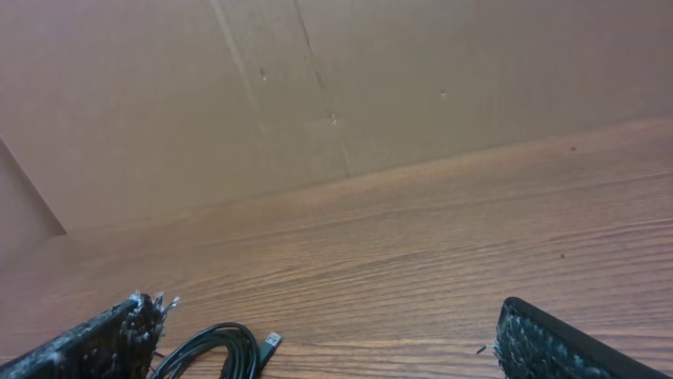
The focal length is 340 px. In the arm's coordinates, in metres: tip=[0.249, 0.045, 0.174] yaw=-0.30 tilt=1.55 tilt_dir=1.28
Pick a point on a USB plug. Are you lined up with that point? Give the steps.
USB plug: at (271, 344)
Spot straight below the gripper: below the image
Offset right in the image ≈ -0.125 m
Offset up in the image ≈ 0.165 m
Image right, in the arm's axes = (cos(yaw), sin(yaw)) = (cos(-0.30), sin(-0.30)) = (0.955, -0.296)
Image up, in the arm's axes = (-sin(yaw), cos(yaw)) = (0.296, 0.955)
Move = offset right × image right + offset up × image up = -0.125 × (0.955, -0.296) + 0.165 × (0.296, 0.955) = (-0.071, 0.195) m
Goal = tip + move = (0.249, 0.045) + (-0.071, 0.195) = (0.178, 0.240) m
Distance to move = √((-0.071)² + 0.195²) = 0.208 m
Lined up (within 0.02 m)? 0.208 ≥ 0.02, so no
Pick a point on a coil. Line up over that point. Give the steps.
Coil: at (216, 353)
Spot straight below the gripper: below the image
Offset right in the image ≈ -0.192 m
Offset up in the image ≈ 0.174 m
Image right, in the arm's axes = (cos(yaw), sin(yaw)) = (cos(-0.30), sin(-0.30)) = (0.955, -0.296)
Image up, in the arm's axes = (-sin(yaw), cos(yaw)) = (0.296, 0.955)
Move = offset right × image right + offset up × image up = -0.192 × (0.955, -0.296) + 0.174 × (0.296, 0.955) = (-0.132, 0.223) m
Goal = tip + move = (0.249, 0.045) + (-0.132, 0.223) = (0.117, 0.268) m
Distance to move = √((-0.132)² + 0.223²) = 0.259 m
Lined up to begin with (within 0.02 m)? 0.259 ≥ 0.02, so no
